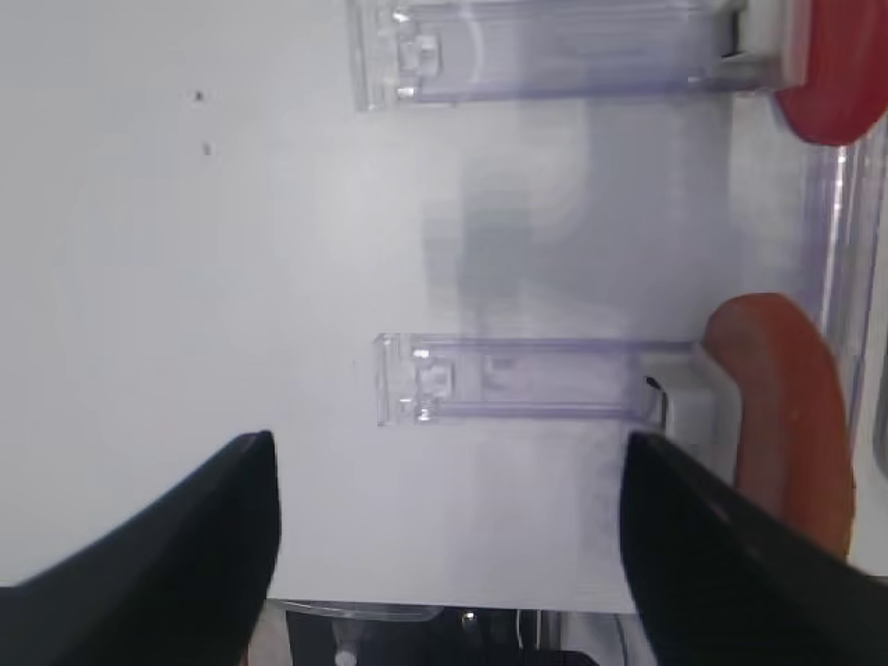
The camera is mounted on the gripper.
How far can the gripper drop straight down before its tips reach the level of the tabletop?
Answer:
I'd estimate 15.7 cm.
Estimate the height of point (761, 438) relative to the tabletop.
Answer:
Its height is 7.6 cm.
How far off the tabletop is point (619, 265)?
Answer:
It's 0.0 cm up.
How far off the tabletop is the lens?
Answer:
It's 26.8 cm up.
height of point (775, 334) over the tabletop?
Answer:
Its height is 7.3 cm.
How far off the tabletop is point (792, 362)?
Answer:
Its height is 8.3 cm.
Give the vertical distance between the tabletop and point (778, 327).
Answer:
Its height is 7.1 cm.
